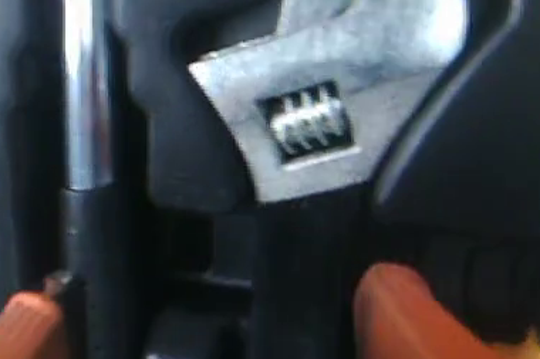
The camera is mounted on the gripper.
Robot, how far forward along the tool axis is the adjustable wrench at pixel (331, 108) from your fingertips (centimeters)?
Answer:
2.0 centimeters
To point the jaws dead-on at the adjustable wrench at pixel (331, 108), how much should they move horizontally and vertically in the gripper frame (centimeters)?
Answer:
Right by 1.9 centimeters and up by 3.2 centimeters
